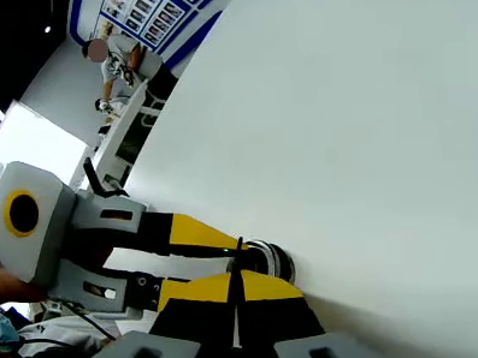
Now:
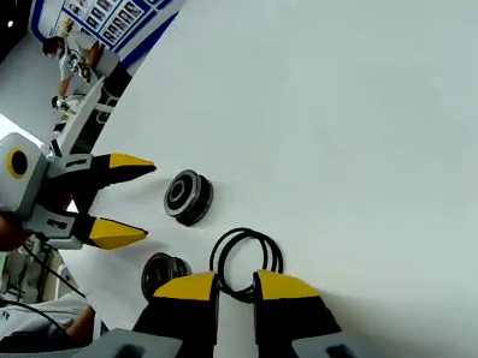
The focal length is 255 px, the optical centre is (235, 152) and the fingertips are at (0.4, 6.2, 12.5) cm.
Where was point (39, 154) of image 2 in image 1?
[58, 193]
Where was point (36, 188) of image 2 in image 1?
[56, 244]
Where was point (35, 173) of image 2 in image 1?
[51, 227]
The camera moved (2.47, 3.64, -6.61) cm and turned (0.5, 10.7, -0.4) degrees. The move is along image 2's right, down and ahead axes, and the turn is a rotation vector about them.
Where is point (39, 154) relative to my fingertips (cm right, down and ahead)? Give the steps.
In image 1: (58, 193)
Lens distortion: too large to triangulate
Depth ≈ 20.5 cm
Right of the camera ≈ -20.2 cm
Down from the camera ≈ 0.2 cm
From the fingertips = (right, down, depth) - fingertips = (-20.2, 0.2, 20.5) - (0.4, 6.2, 12.5) = (-20.6, -6.0, 8.0) cm
Would closing now pinch that exact spot? no
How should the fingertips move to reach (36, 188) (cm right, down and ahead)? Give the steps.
In image 1: (56, 244)
Lens distortion: too large to triangulate
Depth ≈ 20.1 cm
Right of the camera ≈ -20.4 cm
Down from the camera ≈ 3.6 cm
From the fingertips = (right, down, depth) - fingertips = (-20.4, 3.6, 20.1) - (0.4, 6.2, 12.5) = (-20.8, -2.6, 7.6) cm
Would closing now pinch that exact spot? no
